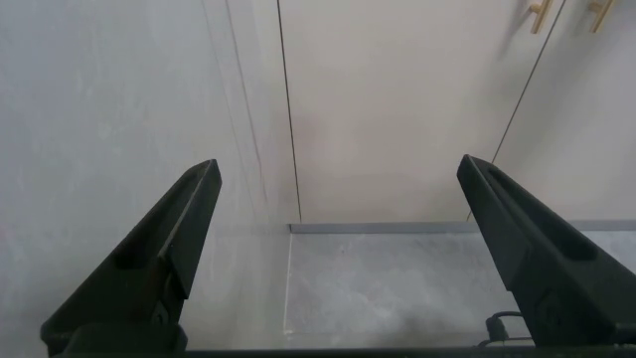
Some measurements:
| foreground pick, pixel (579, 24) vs pixel (578, 97) | Pixel (579, 24). |
| pixel (399, 332) observed depth | 71.4 centimetres. |
| depth at pixel (314, 252) | 83.4 centimetres. |
